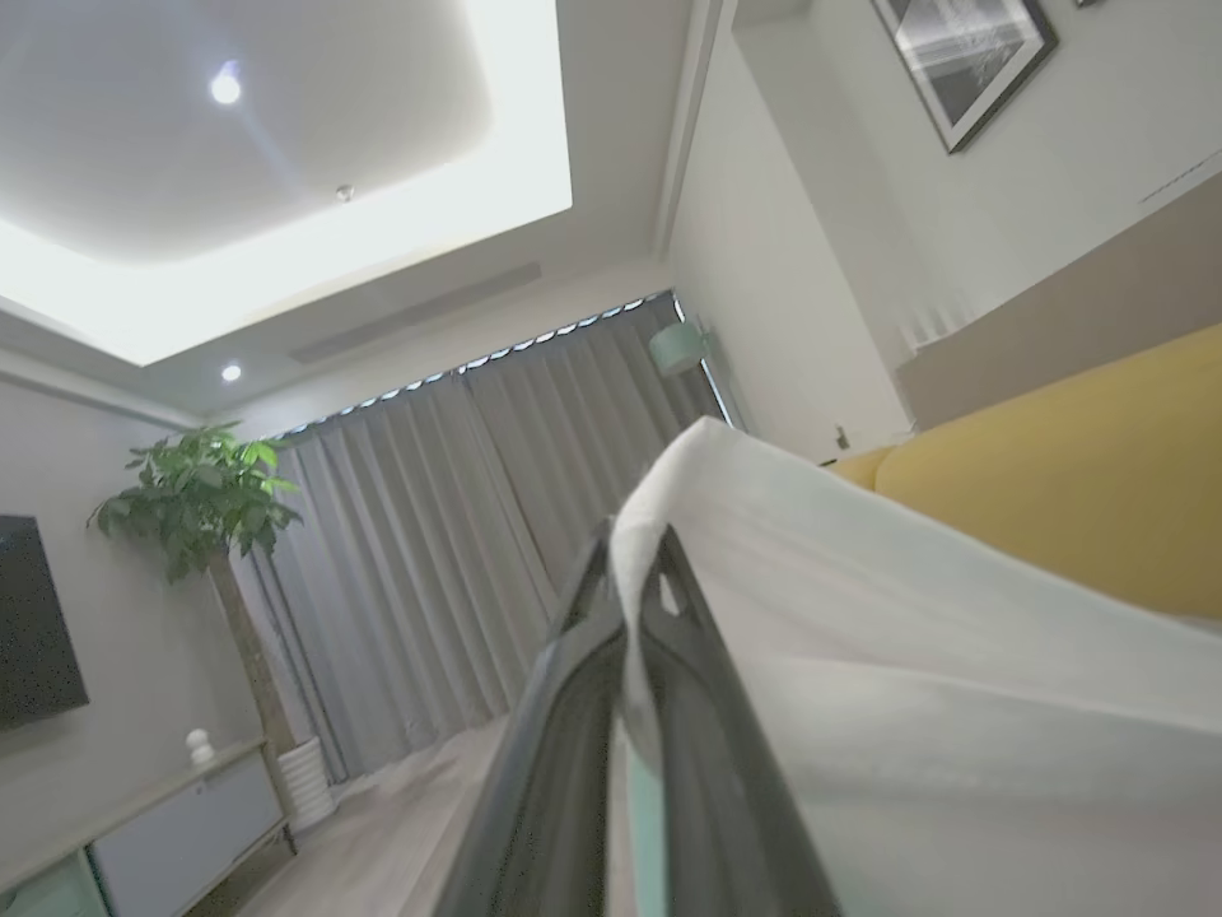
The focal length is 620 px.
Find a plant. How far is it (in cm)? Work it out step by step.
Location: (200, 504)
Opposite edges: (173, 443), (209, 565)
Span in pixels = √((209 − 173)² + (565 − 443)²) = 127 px
Physical span ≈ 59.4 cm
Distance from the camera = focal length × physical span ÷ span in pixels = 620 × 59.4 ÷ 127 = 290.0 cm
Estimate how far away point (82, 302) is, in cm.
248.7
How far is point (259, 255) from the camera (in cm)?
279.6
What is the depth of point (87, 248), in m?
2.337
